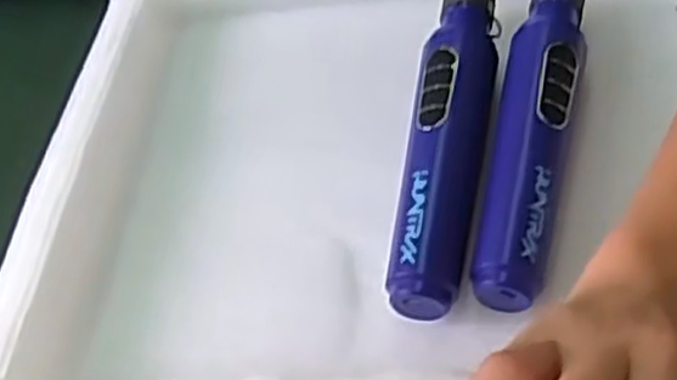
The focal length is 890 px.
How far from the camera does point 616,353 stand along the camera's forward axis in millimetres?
226

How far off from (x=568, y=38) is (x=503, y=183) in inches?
3.66

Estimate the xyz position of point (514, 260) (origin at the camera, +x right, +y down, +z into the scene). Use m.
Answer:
(0.074, 0.029, 0.366)

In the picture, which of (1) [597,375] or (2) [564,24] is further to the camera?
(2) [564,24]

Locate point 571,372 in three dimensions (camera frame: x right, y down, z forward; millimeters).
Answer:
(58, 45, 218)

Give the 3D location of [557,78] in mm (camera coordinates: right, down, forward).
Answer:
(106, -54, 415)

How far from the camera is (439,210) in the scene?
38.8 cm

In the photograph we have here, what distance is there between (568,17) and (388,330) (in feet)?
0.60

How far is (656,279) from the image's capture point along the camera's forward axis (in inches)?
11.57

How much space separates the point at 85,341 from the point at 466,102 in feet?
0.65

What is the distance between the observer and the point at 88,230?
0.44 metres

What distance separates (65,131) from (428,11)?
208mm

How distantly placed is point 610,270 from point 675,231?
0.103 feet

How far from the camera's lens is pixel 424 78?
438mm

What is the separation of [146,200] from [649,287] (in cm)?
26.2

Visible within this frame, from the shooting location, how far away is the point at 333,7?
529 mm

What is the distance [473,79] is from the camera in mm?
430

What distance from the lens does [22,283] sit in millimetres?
425

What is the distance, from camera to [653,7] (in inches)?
18.85
